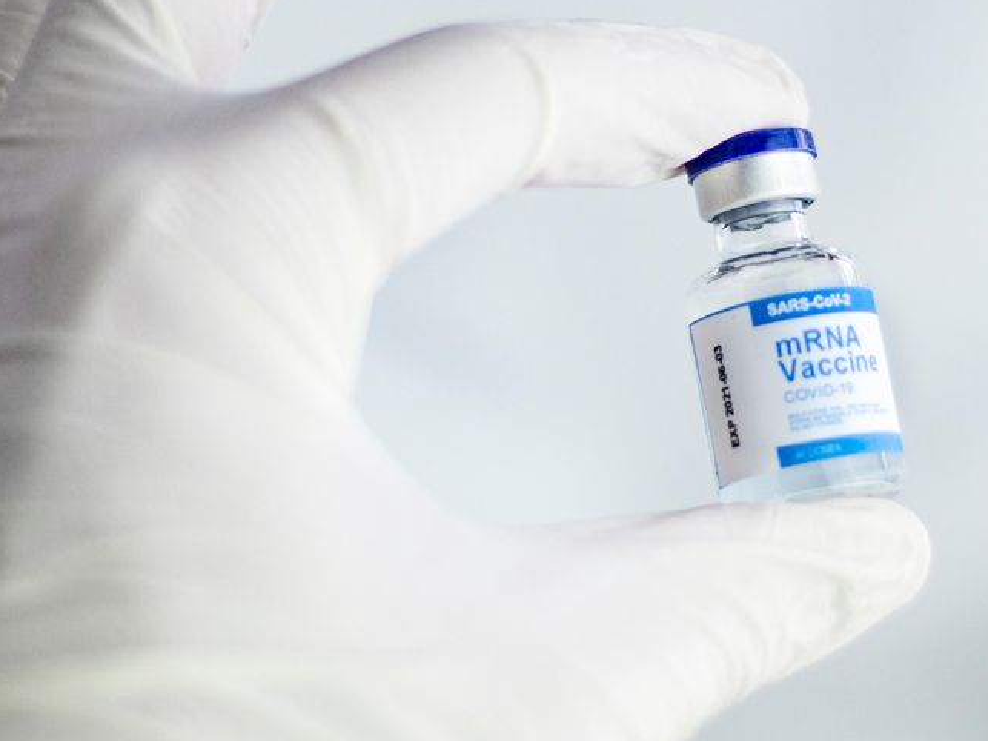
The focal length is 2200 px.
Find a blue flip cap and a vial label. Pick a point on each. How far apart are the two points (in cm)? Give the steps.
Blue flip cap: pixel (752, 148), depth ≈ 24.1 cm
Vial label: pixel (795, 380), depth ≈ 23.1 cm
Gap in the image plane ≈ 2.5 cm
Depth gap = 24.1 - 23.1 = 1.0 cm
Distance = √(gap in the image plane² + depth gap²) = √(2.5² + 1.0²) = 2.7 cm
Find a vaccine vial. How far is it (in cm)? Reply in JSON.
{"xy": [785, 334], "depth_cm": 23.1}
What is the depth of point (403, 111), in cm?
21.8
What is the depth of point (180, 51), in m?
0.233
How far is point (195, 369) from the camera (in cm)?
20.2
